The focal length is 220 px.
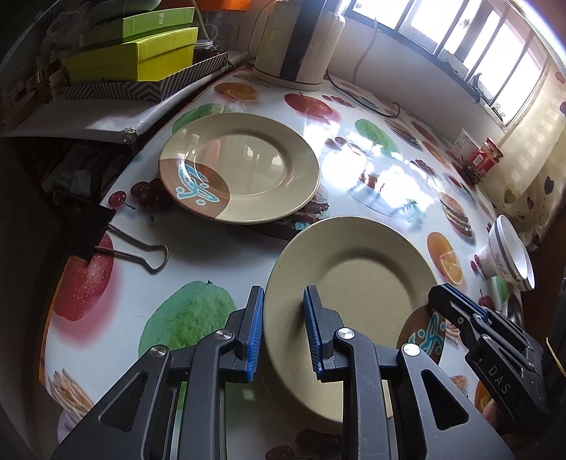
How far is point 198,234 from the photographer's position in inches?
6.17

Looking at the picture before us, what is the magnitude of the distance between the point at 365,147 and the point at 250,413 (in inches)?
13.11

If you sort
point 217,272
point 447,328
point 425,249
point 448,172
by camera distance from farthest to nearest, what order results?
1. point 448,172
2. point 425,249
3. point 447,328
4. point 217,272

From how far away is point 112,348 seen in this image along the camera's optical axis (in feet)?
0.323

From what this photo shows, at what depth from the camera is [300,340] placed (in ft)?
0.362

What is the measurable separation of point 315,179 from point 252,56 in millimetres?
534

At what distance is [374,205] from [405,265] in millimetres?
89

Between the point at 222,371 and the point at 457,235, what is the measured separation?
1.129 feet

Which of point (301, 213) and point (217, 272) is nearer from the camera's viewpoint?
point (217, 272)

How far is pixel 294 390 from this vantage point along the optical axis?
92 millimetres

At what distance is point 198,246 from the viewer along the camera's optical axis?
0.152m

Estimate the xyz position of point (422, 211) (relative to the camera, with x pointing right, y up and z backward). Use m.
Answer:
(0.189, 0.035, -0.246)

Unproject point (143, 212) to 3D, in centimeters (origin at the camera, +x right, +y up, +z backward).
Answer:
(-11.4, 2.1, -15.3)

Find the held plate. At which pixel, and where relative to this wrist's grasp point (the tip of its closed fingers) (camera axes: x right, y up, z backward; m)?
[354,301], offset (0.049, -0.008, -0.006)

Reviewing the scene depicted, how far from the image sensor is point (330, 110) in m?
0.316

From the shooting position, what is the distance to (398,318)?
136 millimetres

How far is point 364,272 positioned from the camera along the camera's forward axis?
0.148 m
